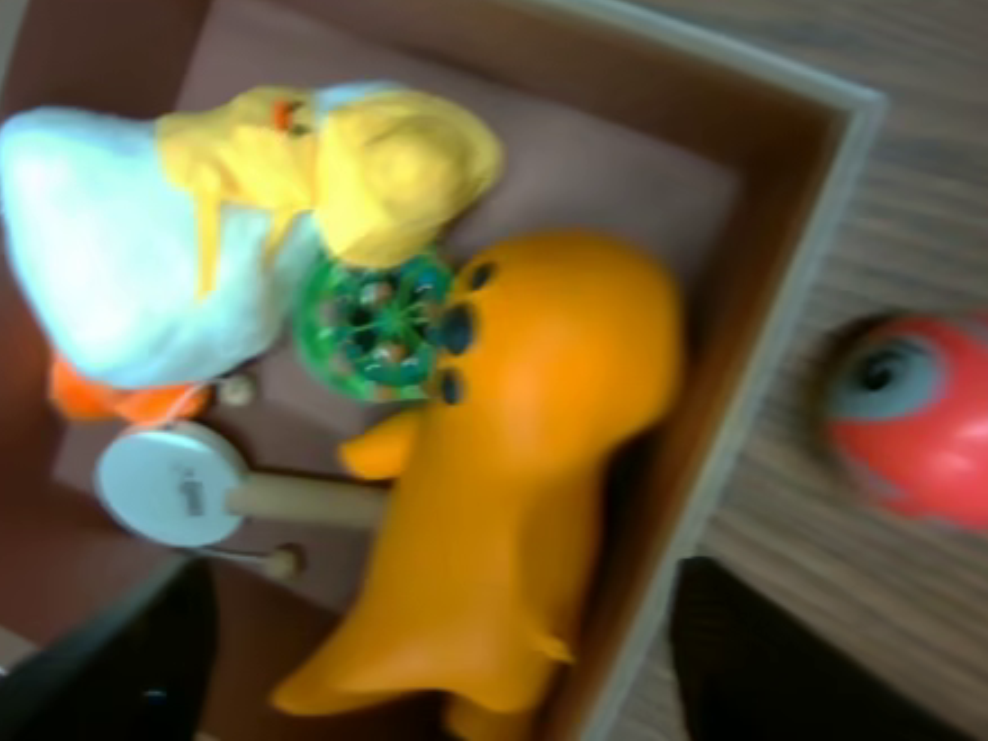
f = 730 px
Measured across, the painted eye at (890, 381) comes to 2.8 cm.
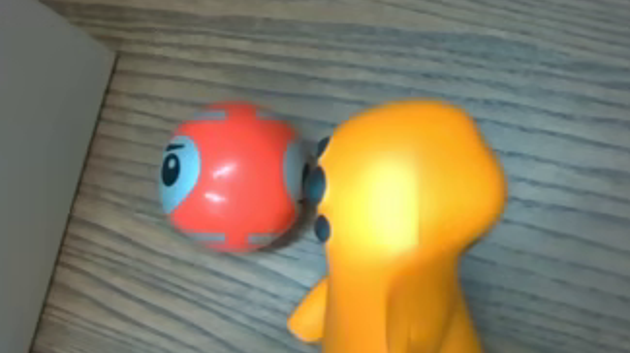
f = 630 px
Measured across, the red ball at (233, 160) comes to 5.1 cm.
